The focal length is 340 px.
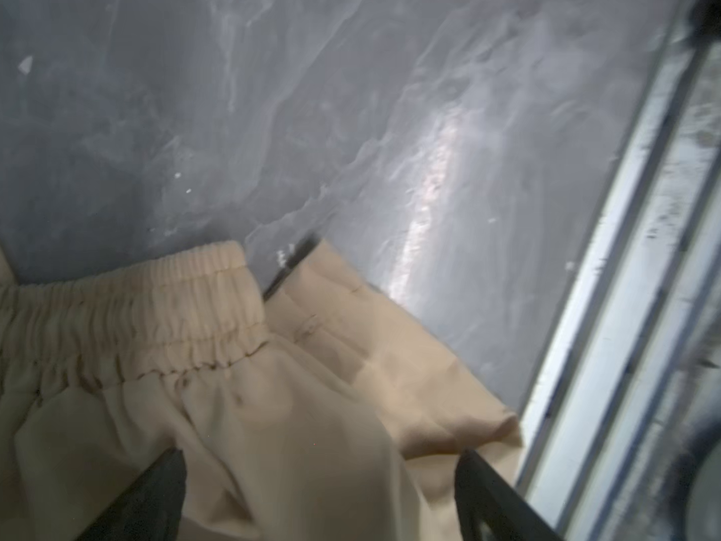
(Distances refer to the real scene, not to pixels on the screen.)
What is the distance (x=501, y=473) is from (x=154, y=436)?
142mm

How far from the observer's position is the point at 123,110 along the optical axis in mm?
113

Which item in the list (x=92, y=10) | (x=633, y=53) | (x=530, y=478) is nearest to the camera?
(x=92, y=10)

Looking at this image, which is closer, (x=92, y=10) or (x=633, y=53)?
(x=92, y=10)

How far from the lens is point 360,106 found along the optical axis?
0.431ft

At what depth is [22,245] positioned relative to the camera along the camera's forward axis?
0.112 metres

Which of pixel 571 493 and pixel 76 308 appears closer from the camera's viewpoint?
pixel 76 308

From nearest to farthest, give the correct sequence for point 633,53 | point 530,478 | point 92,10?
point 92,10
point 633,53
point 530,478

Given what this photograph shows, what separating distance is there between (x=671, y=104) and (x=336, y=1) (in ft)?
0.469

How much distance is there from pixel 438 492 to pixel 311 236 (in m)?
0.110

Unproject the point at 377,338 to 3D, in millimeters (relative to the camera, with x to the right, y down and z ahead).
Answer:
(6, 26, 138)

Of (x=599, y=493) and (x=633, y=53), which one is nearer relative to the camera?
(x=633, y=53)

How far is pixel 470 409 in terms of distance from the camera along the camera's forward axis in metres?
0.154

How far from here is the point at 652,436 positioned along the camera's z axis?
0.595ft

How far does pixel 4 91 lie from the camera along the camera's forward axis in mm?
104

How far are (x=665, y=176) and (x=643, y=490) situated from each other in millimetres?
143

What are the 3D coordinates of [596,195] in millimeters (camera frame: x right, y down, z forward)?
(99, -30, 157)

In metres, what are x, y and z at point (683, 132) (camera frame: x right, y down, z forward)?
(0.133, -0.054, 0.160)

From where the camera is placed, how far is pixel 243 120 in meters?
0.123

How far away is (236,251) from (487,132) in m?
0.109

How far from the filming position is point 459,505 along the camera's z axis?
0.094 meters

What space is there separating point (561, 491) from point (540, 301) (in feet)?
0.303

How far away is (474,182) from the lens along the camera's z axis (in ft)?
0.478
